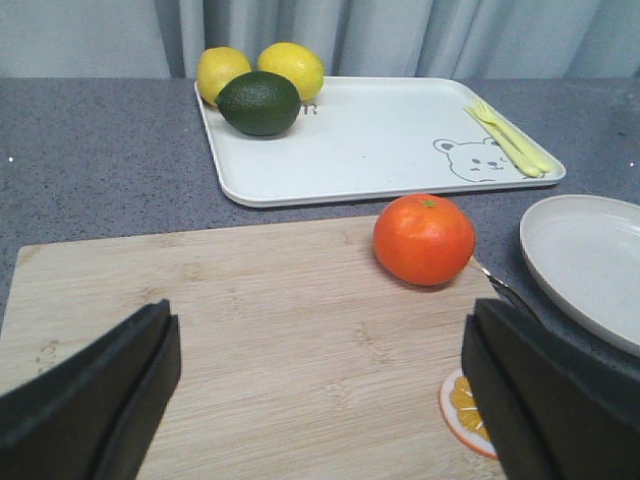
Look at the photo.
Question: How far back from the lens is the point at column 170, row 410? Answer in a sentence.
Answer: The point at column 170, row 410 sits 26.8 cm from the camera.

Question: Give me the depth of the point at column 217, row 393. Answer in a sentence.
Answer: Measured from the camera, the point at column 217, row 393 is 28.0 cm away.

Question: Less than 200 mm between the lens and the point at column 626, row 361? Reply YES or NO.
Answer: NO

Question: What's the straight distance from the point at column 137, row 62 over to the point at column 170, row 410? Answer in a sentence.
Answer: Between the point at column 137, row 62 and the point at column 170, row 410, the distance is 45.6 cm.

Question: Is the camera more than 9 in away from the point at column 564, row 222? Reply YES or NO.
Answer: YES

